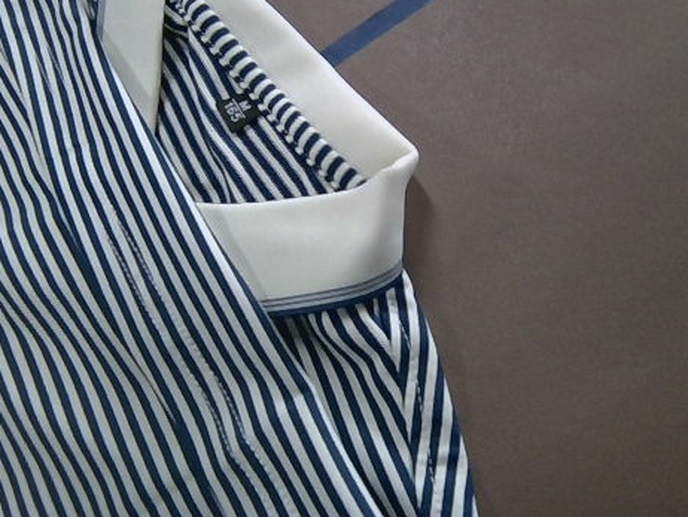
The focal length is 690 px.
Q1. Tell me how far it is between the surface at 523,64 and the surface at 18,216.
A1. 8.1 in

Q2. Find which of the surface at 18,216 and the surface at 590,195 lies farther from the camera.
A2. The surface at 18,216

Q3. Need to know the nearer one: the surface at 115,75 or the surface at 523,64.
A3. The surface at 523,64

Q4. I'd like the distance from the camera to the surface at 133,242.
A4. 10.0 in

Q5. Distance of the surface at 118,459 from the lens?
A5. 9.2 in

